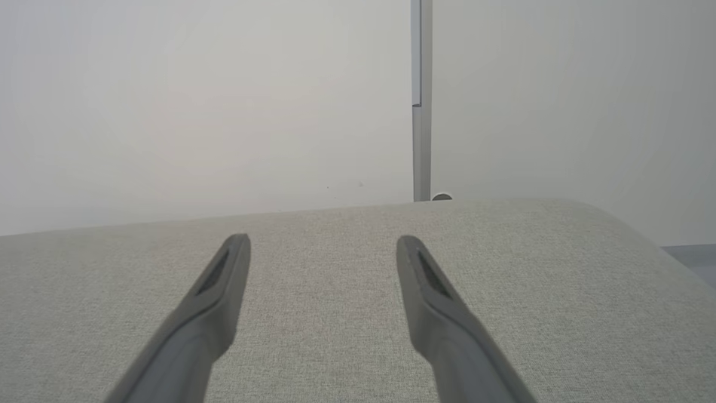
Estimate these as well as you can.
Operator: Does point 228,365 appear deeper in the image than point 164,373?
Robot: yes
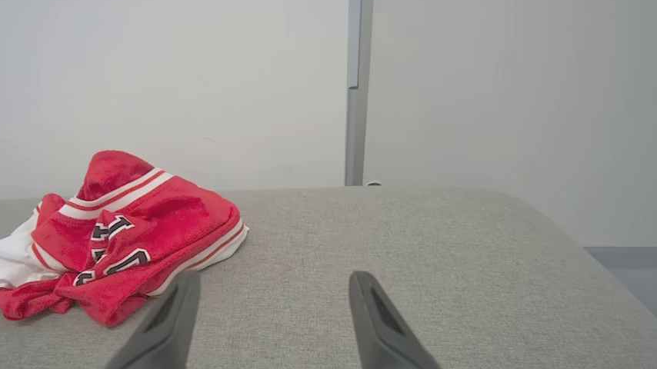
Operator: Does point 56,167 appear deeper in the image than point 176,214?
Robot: yes
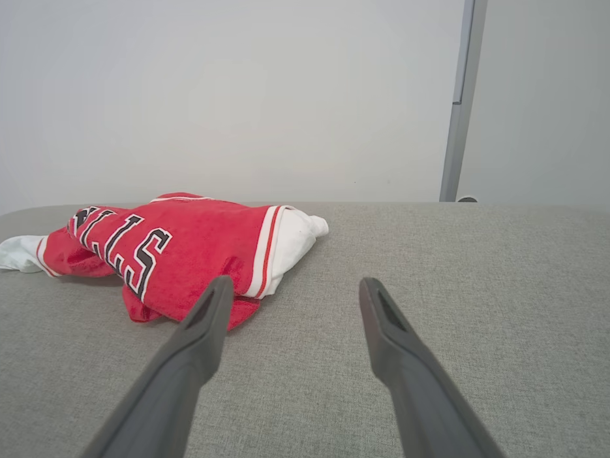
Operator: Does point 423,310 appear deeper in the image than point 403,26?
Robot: no
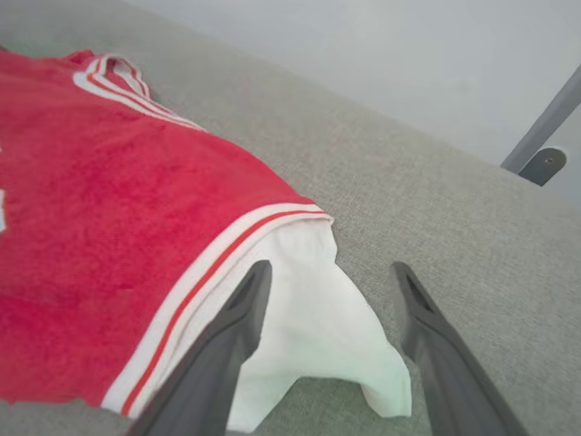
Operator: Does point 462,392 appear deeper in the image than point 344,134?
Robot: no
